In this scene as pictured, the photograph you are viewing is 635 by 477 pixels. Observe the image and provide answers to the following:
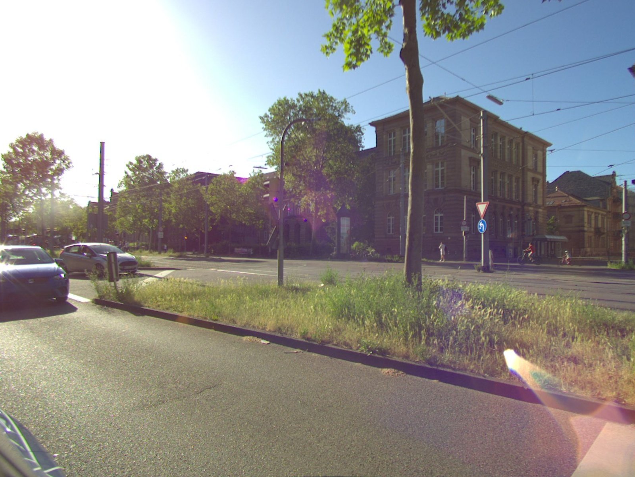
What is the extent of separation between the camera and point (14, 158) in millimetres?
38926

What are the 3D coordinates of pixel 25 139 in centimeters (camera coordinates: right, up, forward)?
(-2771, 912, 3883)

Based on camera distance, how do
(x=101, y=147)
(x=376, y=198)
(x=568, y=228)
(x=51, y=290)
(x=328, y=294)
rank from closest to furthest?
1. (x=328, y=294)
2. (x=51, y=290)
3. (x=101, y=147)
4. (x=376, y=198)
5. (x=568, y=228)

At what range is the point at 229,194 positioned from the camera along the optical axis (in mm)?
53429

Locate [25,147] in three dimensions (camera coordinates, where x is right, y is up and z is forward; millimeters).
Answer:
(-27114, 8265, 38047)

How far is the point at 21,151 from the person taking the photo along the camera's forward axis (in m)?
37.8

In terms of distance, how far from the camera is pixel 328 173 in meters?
41.0

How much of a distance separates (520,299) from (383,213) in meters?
41.7

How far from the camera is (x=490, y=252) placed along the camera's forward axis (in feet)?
59.0

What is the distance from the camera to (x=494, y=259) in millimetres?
18263

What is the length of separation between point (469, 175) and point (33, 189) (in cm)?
4307

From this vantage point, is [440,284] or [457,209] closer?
[440,284]

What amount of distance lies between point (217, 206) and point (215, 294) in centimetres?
5398

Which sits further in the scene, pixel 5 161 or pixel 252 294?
pixel 5 161

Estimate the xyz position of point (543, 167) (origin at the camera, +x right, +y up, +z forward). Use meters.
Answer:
(33.10, 10.15, 56.51)

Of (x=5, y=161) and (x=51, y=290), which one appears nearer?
(x=51, y=290)

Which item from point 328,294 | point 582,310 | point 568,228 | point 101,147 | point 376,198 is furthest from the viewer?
point 568,228

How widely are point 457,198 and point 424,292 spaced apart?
37.3 metres

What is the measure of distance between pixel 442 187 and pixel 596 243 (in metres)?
52.2

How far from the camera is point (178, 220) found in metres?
70.0

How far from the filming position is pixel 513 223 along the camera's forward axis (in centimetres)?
4588

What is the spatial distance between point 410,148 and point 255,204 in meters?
42.6

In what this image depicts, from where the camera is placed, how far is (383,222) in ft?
157
